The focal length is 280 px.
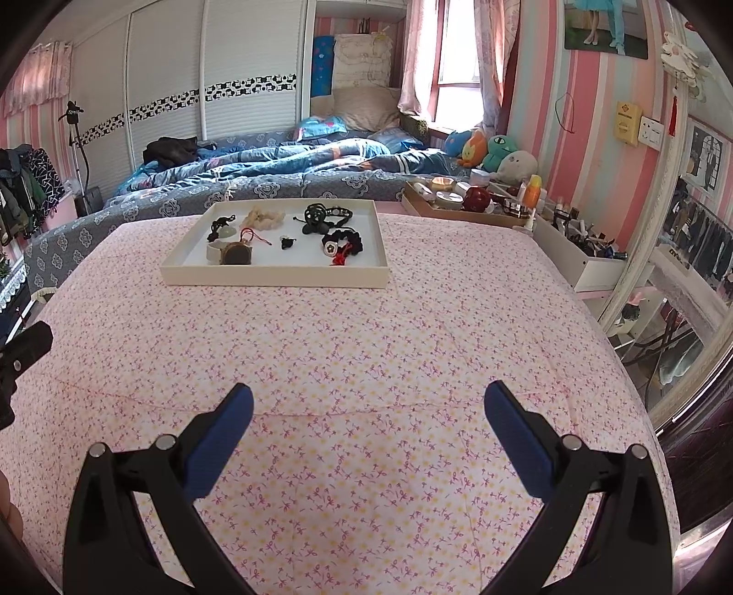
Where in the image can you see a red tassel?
[339, 260]

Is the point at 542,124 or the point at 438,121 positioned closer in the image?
the point at 542,124

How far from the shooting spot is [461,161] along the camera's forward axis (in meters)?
1.241

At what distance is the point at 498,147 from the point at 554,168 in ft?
0.954

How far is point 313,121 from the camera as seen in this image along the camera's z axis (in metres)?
2.061

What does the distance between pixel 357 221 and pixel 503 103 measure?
1127mm

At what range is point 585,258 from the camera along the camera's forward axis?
517 mm

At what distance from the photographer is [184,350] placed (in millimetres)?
264

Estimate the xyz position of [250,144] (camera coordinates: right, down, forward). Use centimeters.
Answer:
(-100.9, -135.8, 202.8)

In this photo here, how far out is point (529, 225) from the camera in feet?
2.217

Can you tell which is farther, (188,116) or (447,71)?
(188,116)

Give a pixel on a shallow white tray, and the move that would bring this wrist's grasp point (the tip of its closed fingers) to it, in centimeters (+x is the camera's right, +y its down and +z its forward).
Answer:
[274, 277], offset (-12.0, -6.7, 22.0)

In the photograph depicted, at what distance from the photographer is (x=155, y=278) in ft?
1.160

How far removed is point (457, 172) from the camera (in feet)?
4.057

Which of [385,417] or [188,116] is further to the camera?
[188,116]

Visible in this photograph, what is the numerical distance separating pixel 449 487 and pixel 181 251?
1.562 feet

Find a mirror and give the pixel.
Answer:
(677, 320)

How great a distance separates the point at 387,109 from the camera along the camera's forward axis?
2.090 meters

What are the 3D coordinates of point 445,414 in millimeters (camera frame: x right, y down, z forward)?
(72, 105, 240)

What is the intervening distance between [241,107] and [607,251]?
287.0cm
